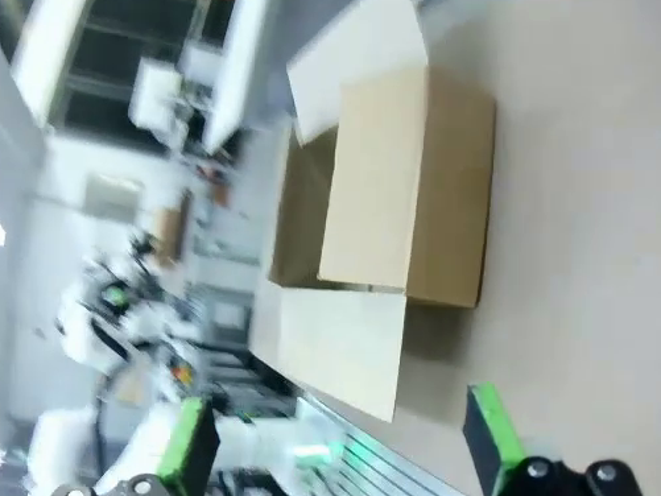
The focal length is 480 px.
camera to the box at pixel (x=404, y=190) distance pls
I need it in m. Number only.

0.475

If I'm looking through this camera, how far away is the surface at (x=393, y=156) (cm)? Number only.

49.2

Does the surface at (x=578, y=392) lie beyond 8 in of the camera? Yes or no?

yes

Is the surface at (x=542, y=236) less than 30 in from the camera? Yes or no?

yes

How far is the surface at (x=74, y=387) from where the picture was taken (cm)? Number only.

475.2

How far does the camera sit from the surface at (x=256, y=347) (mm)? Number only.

1116

